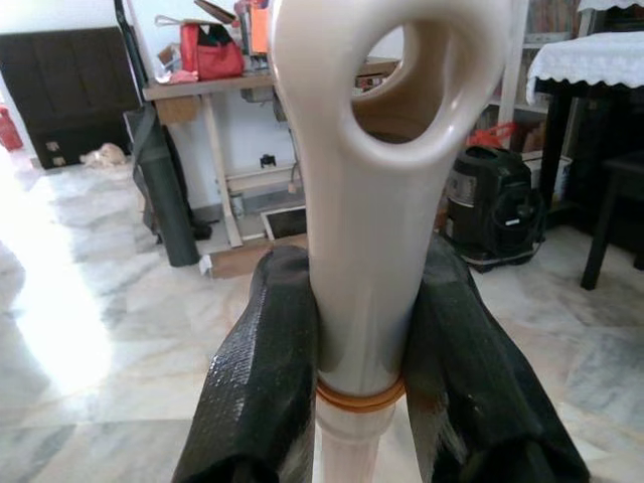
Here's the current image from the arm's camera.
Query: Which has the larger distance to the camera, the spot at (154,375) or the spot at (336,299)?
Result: The spot at (154,375)
